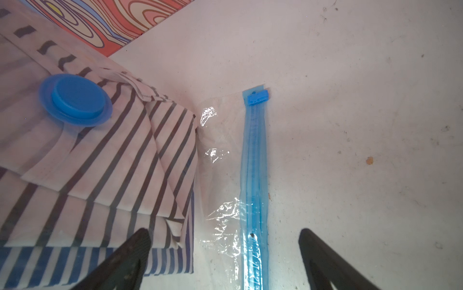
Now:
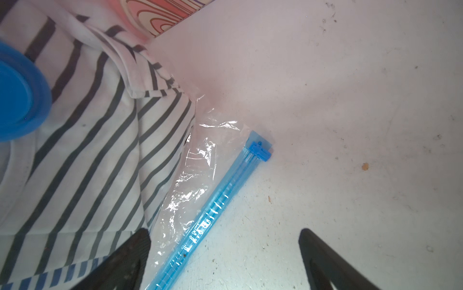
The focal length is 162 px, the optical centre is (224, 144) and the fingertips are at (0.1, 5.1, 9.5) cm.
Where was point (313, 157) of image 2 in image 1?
[315, 152]
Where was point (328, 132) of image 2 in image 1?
[330, 125]
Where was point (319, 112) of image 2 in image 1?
[321, 105]
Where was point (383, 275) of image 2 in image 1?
[389, 275]
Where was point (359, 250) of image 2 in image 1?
[364, 248]
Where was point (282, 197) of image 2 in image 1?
[282, 194]
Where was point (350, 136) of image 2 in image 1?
[353, 129]
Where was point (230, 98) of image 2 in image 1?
[227, 92]
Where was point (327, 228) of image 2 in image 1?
[330, 225]
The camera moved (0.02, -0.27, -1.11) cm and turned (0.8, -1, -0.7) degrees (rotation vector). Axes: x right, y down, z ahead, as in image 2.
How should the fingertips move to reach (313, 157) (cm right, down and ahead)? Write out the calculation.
Match in image 1: (315, 152)
Lens distortion: small
Corrected for the turn = (315, 152) rotated by (-0.8, 1, 0.7) degrees = (319, 156)
Parallax in x = 319 - 313 = 6 px, too small to triangulate
Depth by eye ≈ 20.2 cm
Right of the camera = (x - centre x) * depth / focal length = (313 - 224) * 20.2 / 162 = 11.1 cm
Down from the camera = (y - centre y) * depth / focal length = (157 - 144) * 20.2 / 162 = 1.6 cm
From the fingertips = (right, down, depth) - fingertips = (11.1, 1.6, 20.2) - (0.1, 5.1, 9.5) = (11.0, -3.5, 10.7) cm
Between the fingers? no
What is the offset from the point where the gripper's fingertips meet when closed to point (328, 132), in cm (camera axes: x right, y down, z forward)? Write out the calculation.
Match in image 1: (330, 125)
Lens distortion: small
Corrected for the turn = (330, 125) rotated by (-0.8, 1, 0.7) degrees = (334, 128)
Parallax in x = 334 - 328 = 6 px, too small to triangulate
Depth by eye ≈ 20.3 cm
Right of the camera = (x - centre x) * depth / focal length = (328 - 224) * 20.3 / 162 = 13.0 cm
Down from the camera = (y - centre y) * depth / focal length = (132 - 144) * 20.3 / 162 = -1.5 cm
From the fingertips = (right, down, depth) - fingertips = (13.0, -1.5, 20.3) - (0.1, 5.1, 9.5) = (12.9, -6.6, 10.8) cm
Between the fingers? no
